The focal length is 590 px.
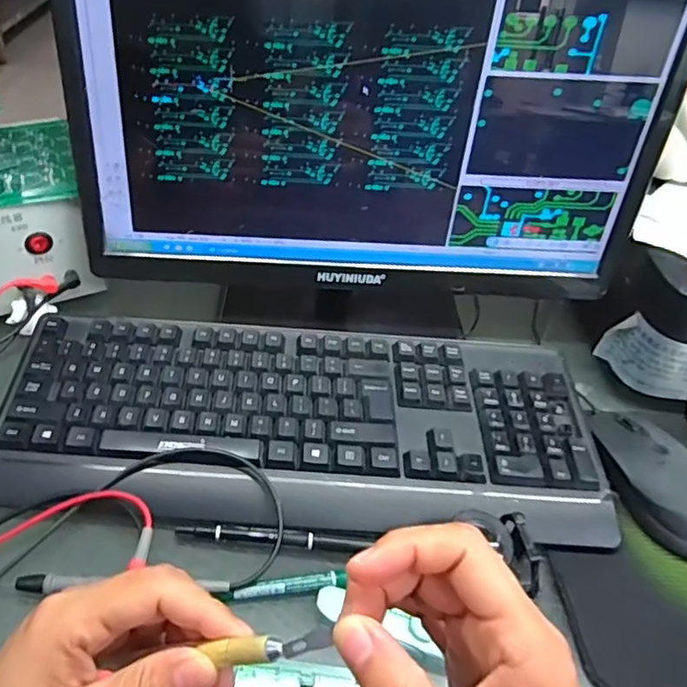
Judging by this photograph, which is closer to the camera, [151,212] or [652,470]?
[652,470]

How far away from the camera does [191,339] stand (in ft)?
1.568

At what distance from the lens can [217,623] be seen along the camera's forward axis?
244 millimetres

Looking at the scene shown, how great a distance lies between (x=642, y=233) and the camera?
50.8cm

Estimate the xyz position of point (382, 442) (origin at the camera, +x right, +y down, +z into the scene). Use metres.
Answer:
(0.027, 0.071, 0.443)

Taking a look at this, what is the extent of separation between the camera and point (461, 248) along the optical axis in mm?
501

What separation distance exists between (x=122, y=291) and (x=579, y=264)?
422 millimetres

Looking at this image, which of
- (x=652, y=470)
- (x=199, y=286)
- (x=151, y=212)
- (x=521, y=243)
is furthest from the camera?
(x=151, y=212)

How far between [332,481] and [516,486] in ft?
0.431

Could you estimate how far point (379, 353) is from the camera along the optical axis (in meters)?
0.493

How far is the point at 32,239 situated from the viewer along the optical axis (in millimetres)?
477

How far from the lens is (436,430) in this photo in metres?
0.458

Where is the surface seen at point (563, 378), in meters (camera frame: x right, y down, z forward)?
(0.175, 0.026, 0.507)

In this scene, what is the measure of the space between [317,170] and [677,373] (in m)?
0.338

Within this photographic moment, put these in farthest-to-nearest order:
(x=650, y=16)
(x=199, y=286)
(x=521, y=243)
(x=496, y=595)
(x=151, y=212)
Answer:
1. (x=151, y=212)
2. (x=199, y=286)
3. (x=521, y=243)
4. (x=650, y=16)
5. (x=496, y=595)

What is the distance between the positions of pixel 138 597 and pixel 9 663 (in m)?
0.052

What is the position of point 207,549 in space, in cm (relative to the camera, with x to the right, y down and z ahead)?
(-9.2, 13.7, 40.3)

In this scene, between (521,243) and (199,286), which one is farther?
(199,286)

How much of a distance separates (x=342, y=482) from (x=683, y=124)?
17.21 inches

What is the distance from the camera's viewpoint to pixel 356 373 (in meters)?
0.477

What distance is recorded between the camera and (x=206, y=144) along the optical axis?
16.96 inches

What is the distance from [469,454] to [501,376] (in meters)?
0.080

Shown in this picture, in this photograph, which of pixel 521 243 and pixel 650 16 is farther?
pixel 521 243
